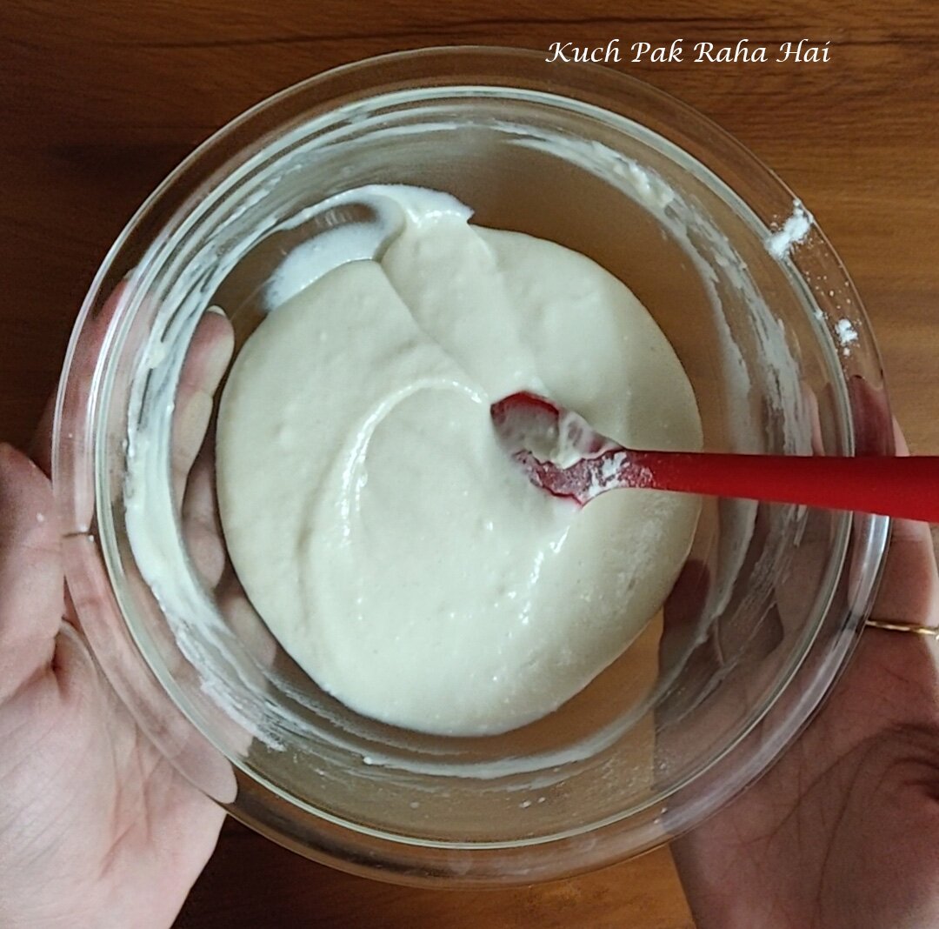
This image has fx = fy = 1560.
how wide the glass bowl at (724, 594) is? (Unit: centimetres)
22.6 cm
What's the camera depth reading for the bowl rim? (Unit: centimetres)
It's 40.6 cm away.
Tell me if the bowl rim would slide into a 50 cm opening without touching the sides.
Yes
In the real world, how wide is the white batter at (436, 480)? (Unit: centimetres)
I'd put it at 15.2 cm.
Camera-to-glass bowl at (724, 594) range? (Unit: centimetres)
44.3 cm.
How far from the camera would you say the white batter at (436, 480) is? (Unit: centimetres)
About 43.7 cm from the camera.
